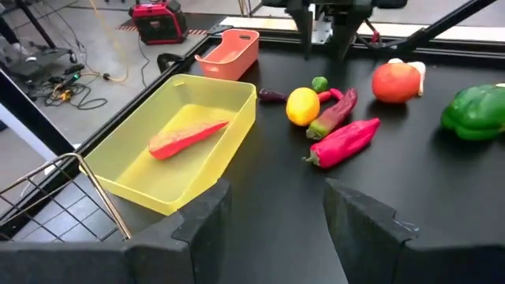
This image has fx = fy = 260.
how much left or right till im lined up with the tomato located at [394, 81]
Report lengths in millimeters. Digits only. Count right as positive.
225
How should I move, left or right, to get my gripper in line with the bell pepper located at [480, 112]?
right
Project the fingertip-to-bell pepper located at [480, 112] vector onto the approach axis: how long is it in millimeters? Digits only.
250
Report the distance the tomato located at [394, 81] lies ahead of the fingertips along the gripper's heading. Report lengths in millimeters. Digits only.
343
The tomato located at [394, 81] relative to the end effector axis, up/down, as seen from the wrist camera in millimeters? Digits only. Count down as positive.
-9
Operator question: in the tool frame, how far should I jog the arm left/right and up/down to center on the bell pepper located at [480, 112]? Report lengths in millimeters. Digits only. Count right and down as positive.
[303, 23]
